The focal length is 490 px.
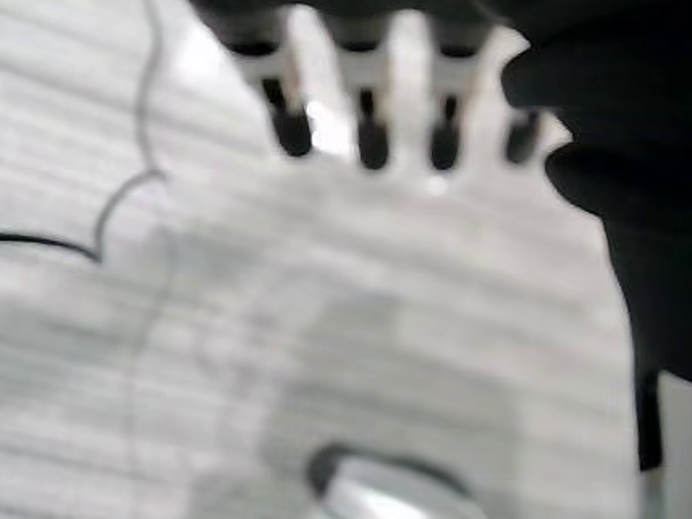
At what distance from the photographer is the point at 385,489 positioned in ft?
0.94

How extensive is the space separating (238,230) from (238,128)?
136 mm

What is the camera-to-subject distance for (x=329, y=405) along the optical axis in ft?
1.83

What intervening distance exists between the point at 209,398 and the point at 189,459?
61 millimetres

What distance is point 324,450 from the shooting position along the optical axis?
21.31 inches

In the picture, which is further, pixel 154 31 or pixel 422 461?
pixel 154 31

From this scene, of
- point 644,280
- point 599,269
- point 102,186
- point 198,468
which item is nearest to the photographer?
point 644,280

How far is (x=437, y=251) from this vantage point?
0.64 metres

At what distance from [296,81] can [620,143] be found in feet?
0.39

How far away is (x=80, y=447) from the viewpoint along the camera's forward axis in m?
0.51

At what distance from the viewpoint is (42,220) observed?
56.2 cm

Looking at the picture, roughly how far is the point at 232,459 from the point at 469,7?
516 millimetres

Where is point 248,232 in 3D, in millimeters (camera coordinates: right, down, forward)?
(-114, -32, 600)

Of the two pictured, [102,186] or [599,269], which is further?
[599,269]

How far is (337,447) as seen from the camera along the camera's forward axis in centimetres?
54.4

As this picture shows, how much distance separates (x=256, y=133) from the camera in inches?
25.22

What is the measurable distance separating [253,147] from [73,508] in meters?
0.42

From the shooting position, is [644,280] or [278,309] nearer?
[644,280]

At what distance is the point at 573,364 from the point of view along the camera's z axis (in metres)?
0.62

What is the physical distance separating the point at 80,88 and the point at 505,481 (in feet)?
2.23

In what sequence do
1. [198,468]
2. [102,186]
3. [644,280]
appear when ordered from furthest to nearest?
[102,186] > [198,468] > [644,280]

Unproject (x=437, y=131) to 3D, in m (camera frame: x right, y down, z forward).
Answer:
(0.033, -0.045, 0.171)

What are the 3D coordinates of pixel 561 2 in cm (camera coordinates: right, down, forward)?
(2.7, -3.2, 5.9)
